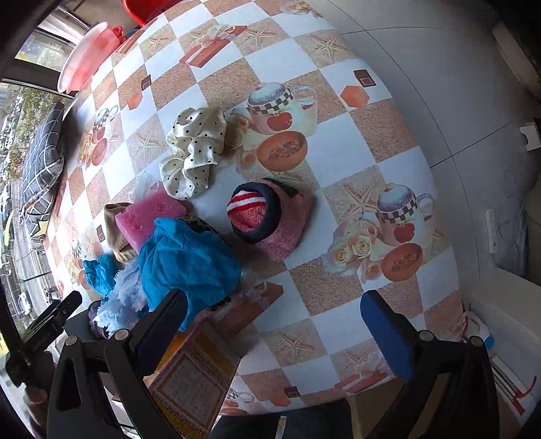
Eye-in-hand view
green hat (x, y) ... No green hat visible.
